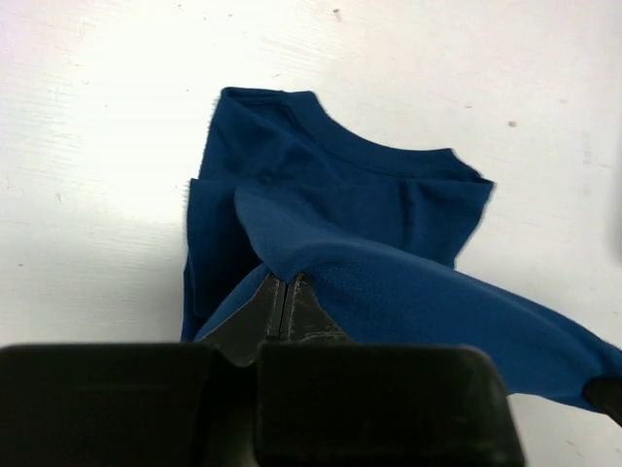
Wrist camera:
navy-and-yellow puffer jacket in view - No
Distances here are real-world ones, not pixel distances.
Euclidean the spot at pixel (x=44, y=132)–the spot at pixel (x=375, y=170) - 0.252m
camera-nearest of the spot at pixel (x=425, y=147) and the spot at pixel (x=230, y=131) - The spot at pixel (x=230, y=131)
